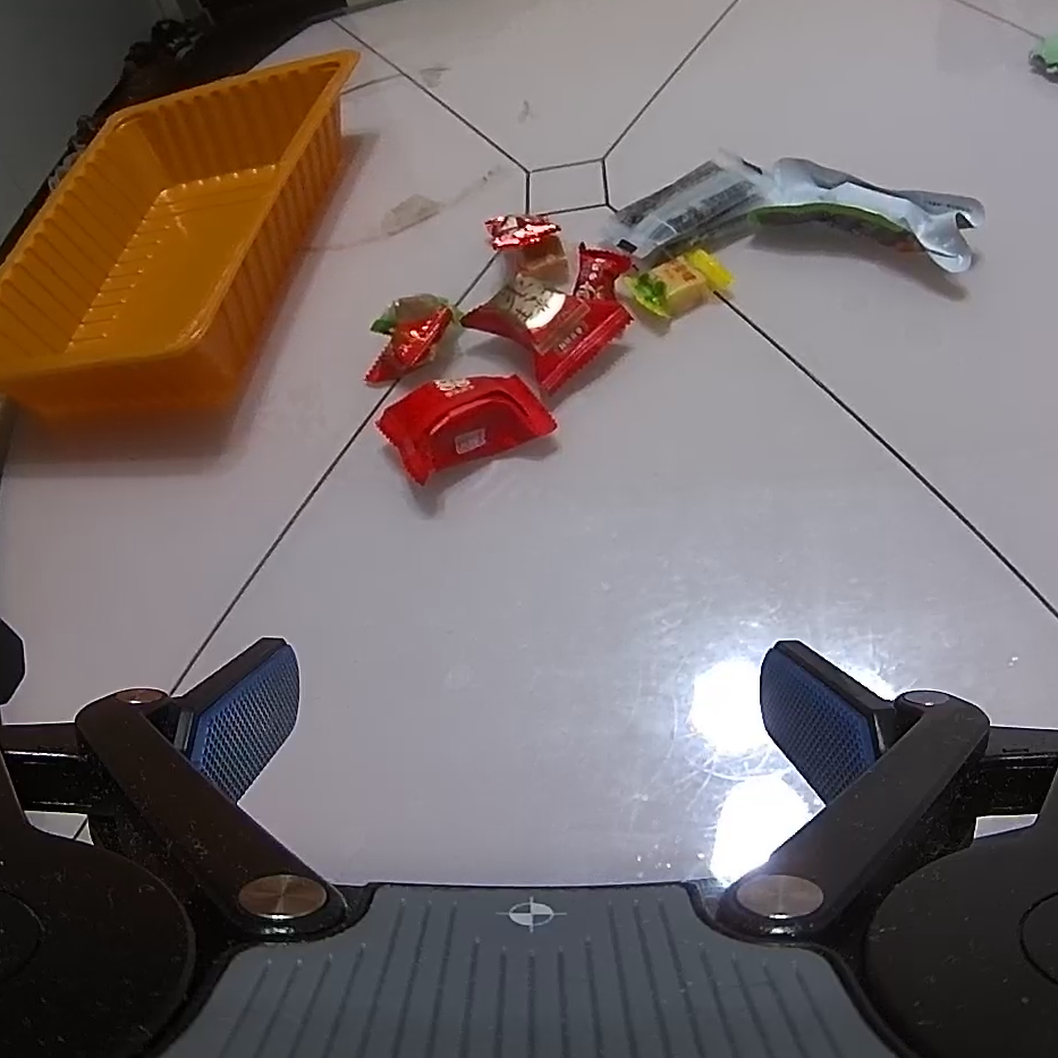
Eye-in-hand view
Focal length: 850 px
Width-wise, the red packet at pixel (447, 424) comes in at 3.5 cm.
Of the two, the orange tray at pixel (150, 270) and the red packet at pixel (447, 424), the farther is the orange tray.
Measured along its longest side, the red packet at pixel (447, 424) is about 6.1 cm.
